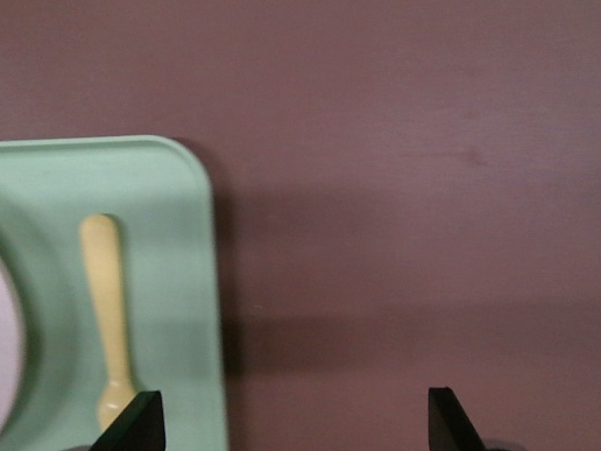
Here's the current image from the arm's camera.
the surface at (250, 329) z-depth = 27.5 centimeters
real distance the surface at (525, 403) to the surface at (176, 420) = 21.5 centimeters
the surface at (56, 149) camera distance = 27.2 centimeters
the surface at (250, 329)–the surface at (56, 149) distance = 15.6 centimeters
3D dist the surface at (220, 275) to the surface at (33, 117) = 14.5 centimeters
the surface at (171, 420) camera depth = 28.2 centimeters
the surface at (33, 117) depth = 27.6 centimeters
lens-to-surface at (525, 403) distance = 26.3 centimeters
